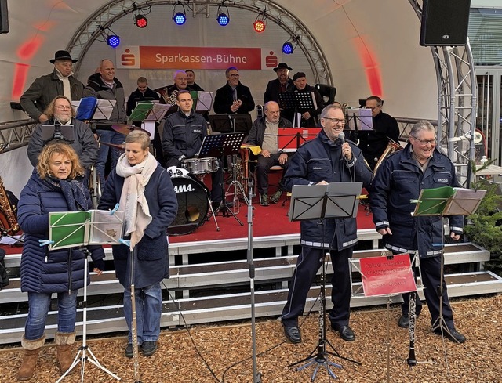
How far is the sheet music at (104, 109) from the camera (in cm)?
676.6
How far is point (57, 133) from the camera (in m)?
5.598
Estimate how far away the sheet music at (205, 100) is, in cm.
801.6
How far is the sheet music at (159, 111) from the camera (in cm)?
711.7
